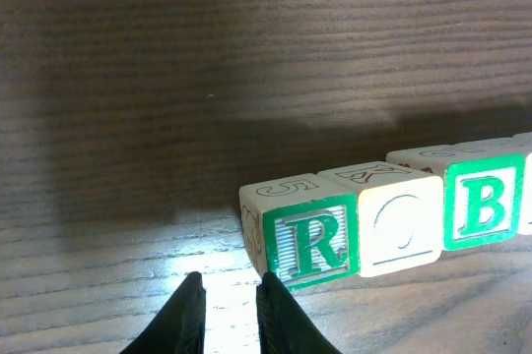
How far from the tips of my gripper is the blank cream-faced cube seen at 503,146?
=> 0.116 m
